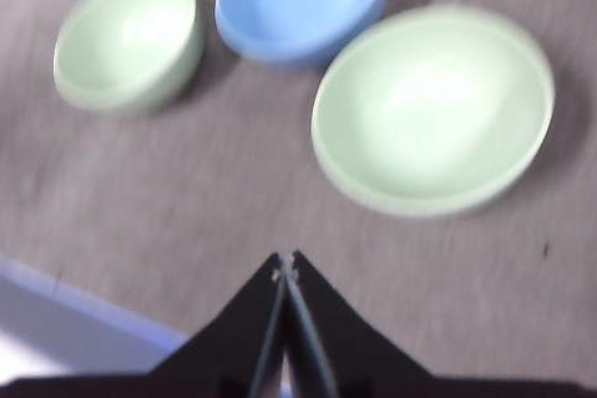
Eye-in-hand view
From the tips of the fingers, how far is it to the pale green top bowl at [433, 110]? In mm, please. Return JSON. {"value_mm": 273}
